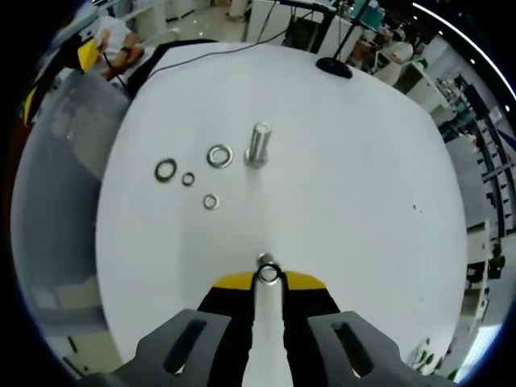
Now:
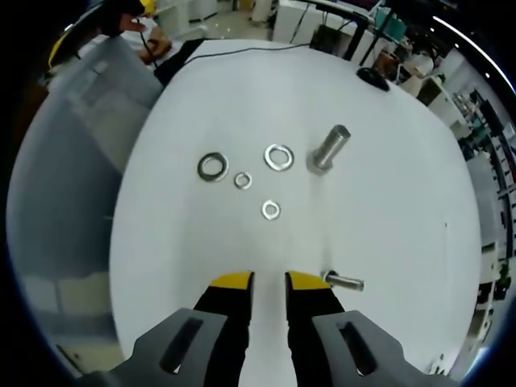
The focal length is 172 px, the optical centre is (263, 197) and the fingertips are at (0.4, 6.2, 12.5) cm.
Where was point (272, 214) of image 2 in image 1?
[212, 206]
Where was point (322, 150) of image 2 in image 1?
[252, 146]
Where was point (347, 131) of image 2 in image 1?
[267, 128]
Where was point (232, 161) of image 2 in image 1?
[181, 163]
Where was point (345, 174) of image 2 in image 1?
[285, 166]
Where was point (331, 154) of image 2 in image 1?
[261, 149]
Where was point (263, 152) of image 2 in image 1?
[206, 153]
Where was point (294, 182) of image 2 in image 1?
[232, 177]
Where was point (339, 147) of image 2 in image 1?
[264, 143]
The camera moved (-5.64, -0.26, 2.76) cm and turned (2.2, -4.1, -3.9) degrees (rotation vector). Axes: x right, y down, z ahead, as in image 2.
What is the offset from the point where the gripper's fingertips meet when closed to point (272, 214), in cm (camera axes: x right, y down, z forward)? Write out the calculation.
Same point in image 1: (212, 206)
Lens distortion: small
Corrected for the turn = (212, 206) rotated by (-2.2, 4.1, 3.9) degrees = (224, 209)
Disparity in x = 224 - 272 = -48 px
Pixels from centre = 224 - 263 = -39 px
Depth = (focal length · move right - pixels from centre · move ahead) / disparity = (172 · (-5.64) - (-39) · 2.76) / (-48) = (-970.08 - (-107.64)) / (-48) = -862.44 / (-48) = 18.0 cm
Right of the camera = (x - centre x) · depth / focal length = (272 - 263) · 18.0 / 172 = 0.9 cm
Down from the camera = (y - centre y) · depth / focal length = (214 - 197) · 18.0 / 172 = 1.8 cm
From the fingertips = (right, down, depth) - fingertips = (0.9, 1.8, 18.0) - (0.4, 6.2, 12.5) = (0.5, -4.4, 5.5) cm
If I closed now, would that point be between the fingertips? no
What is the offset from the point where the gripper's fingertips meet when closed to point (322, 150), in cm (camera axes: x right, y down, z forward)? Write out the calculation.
Same point in image 1: (252, 146)
Lens distortion: too large to triangulate
Depth ≈ 16.8 cm
Right of the camera ≈ 6.1 cm
Down from the camera ≈ -4.9 cm
From the fingertips = (right, down, depth) - fingertips = (6.1, -4.9, 16.8) - (0.4, 6.2, 12.5) = (5.7, -11.1, 4.3) cm
If I closed now, would that point be between the fingertips? no
